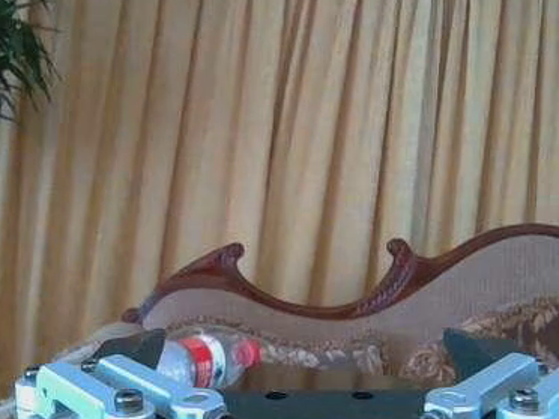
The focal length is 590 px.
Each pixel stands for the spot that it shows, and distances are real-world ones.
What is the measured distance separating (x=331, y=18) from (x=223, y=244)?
1082 millimetres

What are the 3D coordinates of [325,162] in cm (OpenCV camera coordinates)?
(19.6, -20.0, 254.2)

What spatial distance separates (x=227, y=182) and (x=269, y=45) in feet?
1.999

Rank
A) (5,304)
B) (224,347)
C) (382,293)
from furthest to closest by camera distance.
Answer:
(5,304) → (382,293) → (224,347)

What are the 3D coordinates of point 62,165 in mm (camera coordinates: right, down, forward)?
(-919, -185, 2495)

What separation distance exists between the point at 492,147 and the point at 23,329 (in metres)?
2.155

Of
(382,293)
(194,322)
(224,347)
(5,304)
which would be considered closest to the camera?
(224,347)

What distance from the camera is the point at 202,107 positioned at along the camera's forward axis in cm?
253.6

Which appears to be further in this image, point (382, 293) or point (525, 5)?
point (525, 5)

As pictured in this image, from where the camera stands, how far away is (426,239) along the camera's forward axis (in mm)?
2586

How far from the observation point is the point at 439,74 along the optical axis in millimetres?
2598

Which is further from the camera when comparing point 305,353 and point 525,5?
point 525,5

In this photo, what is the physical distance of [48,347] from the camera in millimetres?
2437

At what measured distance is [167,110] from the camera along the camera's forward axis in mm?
2524

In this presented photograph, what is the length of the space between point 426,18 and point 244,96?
854mm

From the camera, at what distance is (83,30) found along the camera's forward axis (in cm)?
250.0

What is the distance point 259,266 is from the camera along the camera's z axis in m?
2.528

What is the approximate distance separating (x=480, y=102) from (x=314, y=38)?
77.6cm

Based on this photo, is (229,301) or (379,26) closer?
(229,301)

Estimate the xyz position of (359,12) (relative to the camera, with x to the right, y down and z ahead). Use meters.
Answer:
(0.349, -0.856, 2.563)

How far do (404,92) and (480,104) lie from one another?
34.2 cm

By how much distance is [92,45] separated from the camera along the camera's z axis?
250.2 centimetres

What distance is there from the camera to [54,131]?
2.494 metres
